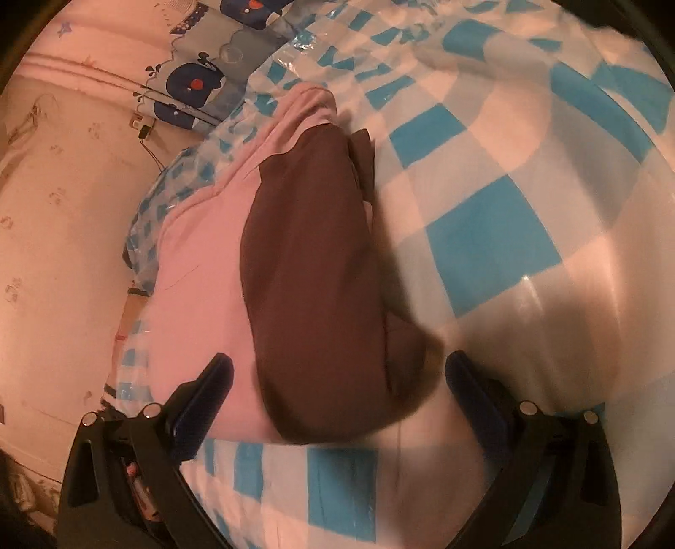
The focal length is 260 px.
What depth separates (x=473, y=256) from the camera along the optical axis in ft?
0.335

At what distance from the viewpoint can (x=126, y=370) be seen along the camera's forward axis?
587 mm

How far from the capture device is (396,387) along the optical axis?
0.101 metres

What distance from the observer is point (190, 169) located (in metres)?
0.700

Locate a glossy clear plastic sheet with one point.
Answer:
(506, 237)

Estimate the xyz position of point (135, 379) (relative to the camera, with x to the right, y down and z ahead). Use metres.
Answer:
(-0.644, 0.308, 0.585)

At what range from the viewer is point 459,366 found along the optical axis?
0.278 ft

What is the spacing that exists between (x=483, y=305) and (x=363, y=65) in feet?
1.455

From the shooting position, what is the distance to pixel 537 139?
84mm

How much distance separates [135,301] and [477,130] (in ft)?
3.774

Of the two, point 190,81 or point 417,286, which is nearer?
point 417,286

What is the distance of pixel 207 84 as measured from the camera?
0.693 m

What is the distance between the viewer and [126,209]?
918 mm

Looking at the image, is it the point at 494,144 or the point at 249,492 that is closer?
the point at 494,144

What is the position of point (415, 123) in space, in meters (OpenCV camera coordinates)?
(0.058, -0.121, 0.167)

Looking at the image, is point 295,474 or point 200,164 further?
point 200,164

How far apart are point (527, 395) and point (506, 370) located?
0.013 meters

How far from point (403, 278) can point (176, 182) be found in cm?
88.3
